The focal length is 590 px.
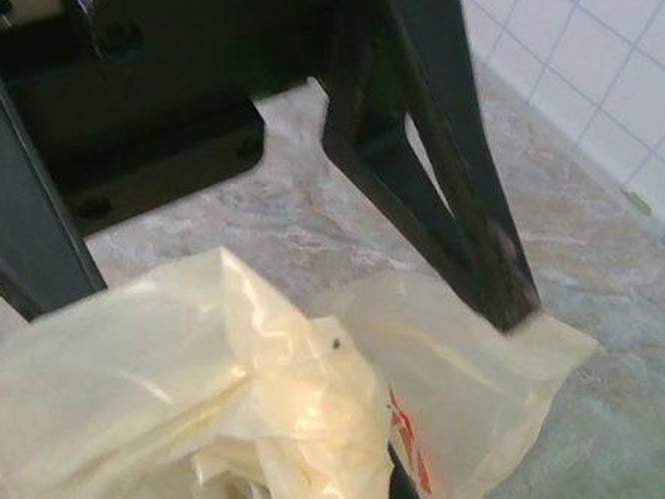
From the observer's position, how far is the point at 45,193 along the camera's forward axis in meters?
0.085

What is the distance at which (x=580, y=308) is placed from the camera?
0.472 m

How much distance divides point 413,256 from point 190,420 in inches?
16.26

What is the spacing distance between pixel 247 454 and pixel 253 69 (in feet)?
0.288

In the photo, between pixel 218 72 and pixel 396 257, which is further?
pixel 396 257

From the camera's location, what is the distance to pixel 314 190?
1.673 ft

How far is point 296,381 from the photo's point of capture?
75mm

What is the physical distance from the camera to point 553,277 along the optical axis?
1.602ft

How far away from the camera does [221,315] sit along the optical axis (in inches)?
3.07

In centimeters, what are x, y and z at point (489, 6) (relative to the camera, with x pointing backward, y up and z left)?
(-67.0, 28.1, -18.2)

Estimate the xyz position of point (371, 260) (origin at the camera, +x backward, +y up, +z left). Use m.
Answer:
(-0.471, -0.009, -0.031)

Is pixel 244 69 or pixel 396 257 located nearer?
pixel 244 69

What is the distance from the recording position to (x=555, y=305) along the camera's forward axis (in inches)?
18.47

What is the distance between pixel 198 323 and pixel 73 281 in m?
0.021

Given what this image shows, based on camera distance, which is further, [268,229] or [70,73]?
[268,229]

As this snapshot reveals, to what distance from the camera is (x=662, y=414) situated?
1.382 feet

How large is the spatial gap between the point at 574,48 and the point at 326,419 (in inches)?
24.47
